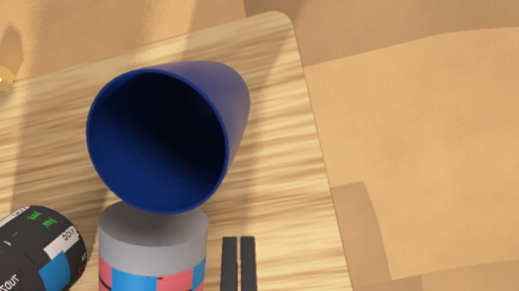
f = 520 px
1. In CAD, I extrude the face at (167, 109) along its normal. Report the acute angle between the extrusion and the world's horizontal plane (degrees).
9 degrees.
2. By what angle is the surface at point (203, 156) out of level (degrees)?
82 degrees.
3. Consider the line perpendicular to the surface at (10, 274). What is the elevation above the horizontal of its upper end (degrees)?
0 degrees.
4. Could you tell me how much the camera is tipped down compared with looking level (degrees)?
70 degrees.
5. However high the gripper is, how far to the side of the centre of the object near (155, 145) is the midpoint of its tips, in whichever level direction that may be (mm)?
45 mm.
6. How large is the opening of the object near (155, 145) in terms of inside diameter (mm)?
51 mm.
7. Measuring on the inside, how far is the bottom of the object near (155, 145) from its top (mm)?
68 mm.
